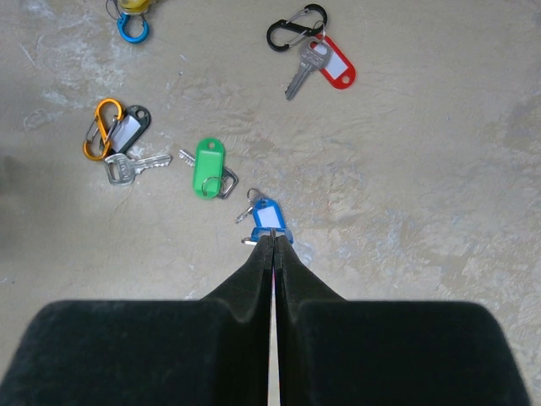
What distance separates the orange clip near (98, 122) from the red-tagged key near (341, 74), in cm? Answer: 19.6 cm
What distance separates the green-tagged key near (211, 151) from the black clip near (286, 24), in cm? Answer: 11.5 cm
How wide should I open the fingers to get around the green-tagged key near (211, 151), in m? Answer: 0.022 m
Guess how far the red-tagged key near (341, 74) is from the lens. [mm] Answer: 264 mm
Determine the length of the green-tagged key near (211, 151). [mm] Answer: 49 mm
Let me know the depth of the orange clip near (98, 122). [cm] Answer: 26.0 cm
